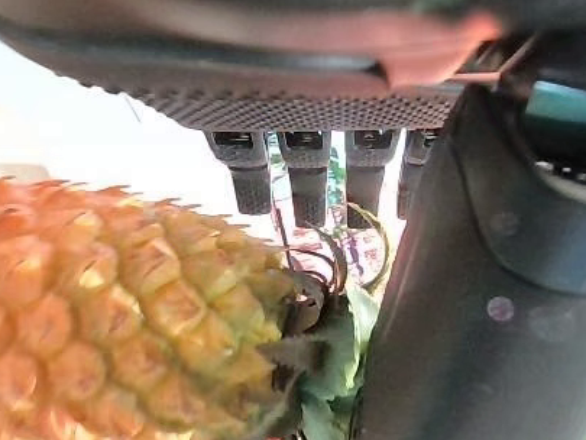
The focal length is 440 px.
the spot at column 495, row 423 further than 100 millimetres from cam
Reply YES or NO.
NO

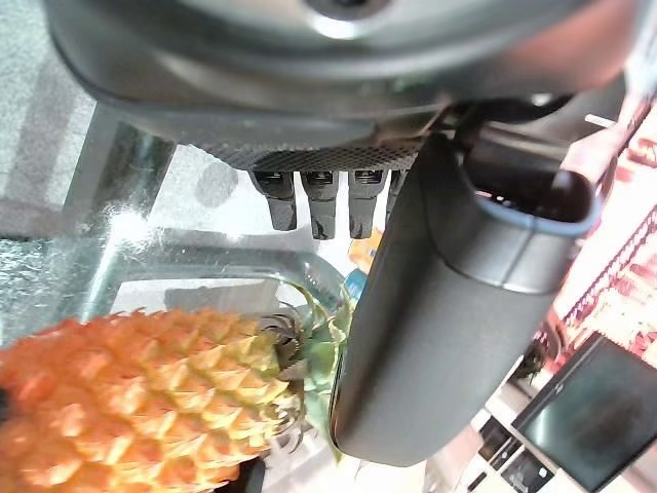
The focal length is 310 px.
the spot at column 401, row 388 further than 130 millimetres from cam
Reply YES or NO.
NO

